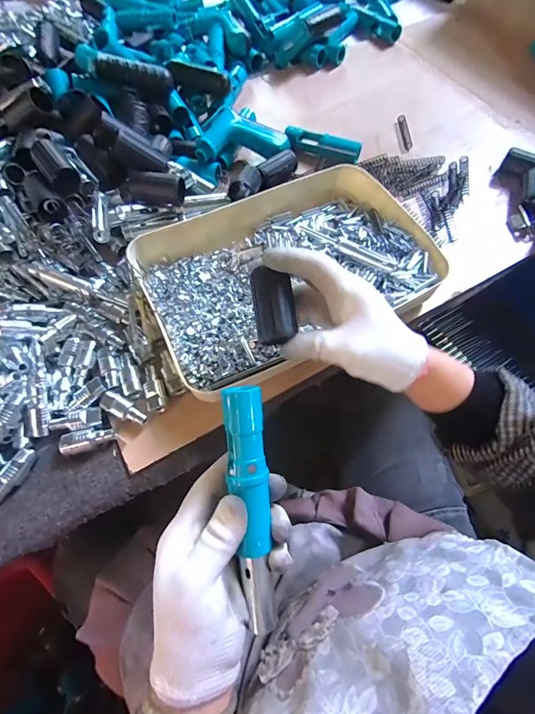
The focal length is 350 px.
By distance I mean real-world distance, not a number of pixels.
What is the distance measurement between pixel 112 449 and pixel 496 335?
2.668ft

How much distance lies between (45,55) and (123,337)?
54.3 cm

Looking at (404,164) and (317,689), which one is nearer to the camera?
(317,689)

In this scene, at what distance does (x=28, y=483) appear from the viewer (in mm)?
353

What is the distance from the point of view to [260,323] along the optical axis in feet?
0.933

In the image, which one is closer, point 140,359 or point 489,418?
point 489,418

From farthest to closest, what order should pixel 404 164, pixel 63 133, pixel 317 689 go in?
pixel 404 164 > pixel 63 133 > pixel 317 689

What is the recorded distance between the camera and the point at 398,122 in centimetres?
59.6

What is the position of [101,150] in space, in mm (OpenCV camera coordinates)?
(-206, -255, 438)

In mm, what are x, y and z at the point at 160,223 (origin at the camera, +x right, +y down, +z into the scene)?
(-137, -171, 453)

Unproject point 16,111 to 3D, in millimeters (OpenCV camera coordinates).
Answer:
(-327, -319, 461)

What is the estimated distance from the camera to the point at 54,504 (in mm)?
341

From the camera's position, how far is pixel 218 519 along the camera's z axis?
239mm

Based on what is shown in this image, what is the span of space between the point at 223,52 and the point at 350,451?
0.734 m

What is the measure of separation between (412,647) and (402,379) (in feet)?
0.565

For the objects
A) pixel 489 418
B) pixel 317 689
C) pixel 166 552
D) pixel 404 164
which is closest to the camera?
pixel 317 689

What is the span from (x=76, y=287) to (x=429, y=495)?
514mm

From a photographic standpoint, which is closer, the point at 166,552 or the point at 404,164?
the point at 166,552

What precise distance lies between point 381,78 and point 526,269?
450 mm

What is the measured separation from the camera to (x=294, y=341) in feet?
0.918

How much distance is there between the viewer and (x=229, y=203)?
460mm

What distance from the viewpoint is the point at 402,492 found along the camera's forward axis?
0.485 m

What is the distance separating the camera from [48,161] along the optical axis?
16.33 inches
